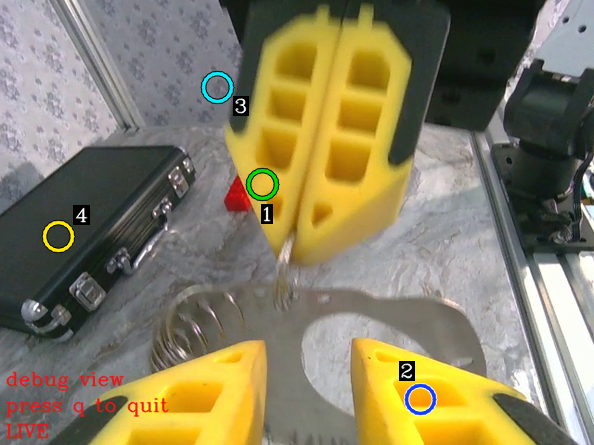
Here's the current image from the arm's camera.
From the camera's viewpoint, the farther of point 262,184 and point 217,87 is point 217,87.
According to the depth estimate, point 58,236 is 422 millimeters from the camera.
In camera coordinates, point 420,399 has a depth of 72 millimeters.
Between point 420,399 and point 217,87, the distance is 796 millimeters.
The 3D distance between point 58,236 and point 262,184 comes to 427 millimeters.
